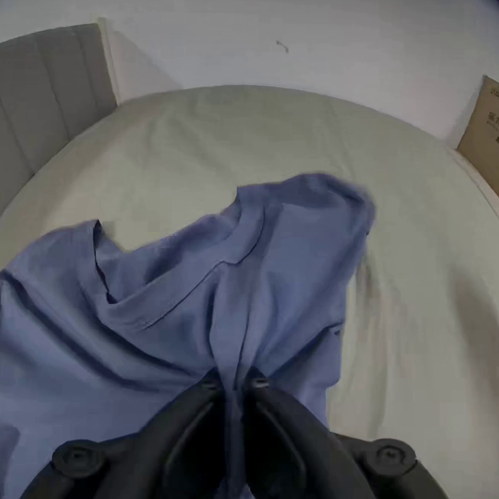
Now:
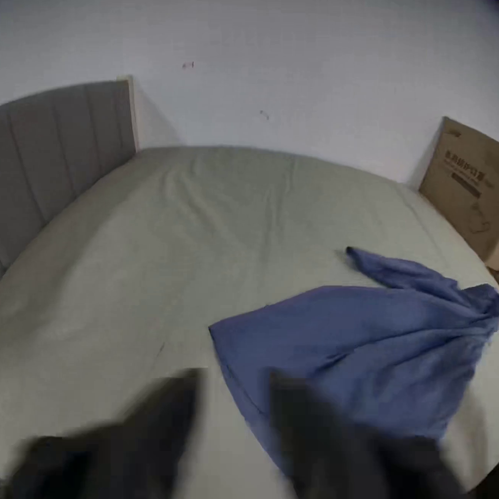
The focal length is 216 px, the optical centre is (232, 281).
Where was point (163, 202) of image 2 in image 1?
[150, 153]
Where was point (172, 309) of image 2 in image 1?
hidden
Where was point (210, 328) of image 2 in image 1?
hidden
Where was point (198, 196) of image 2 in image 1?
[208, 139]
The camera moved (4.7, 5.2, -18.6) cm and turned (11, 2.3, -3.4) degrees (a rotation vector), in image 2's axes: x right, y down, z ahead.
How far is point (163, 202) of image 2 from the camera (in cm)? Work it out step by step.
In image 1: (150, 153)
Lens distortion: too large to triangulate
Depth ≈ 45.5 cm
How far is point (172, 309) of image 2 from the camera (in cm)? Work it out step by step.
In image 1: hidden, so can't triangulate
Depth ≈ 27.0 cm
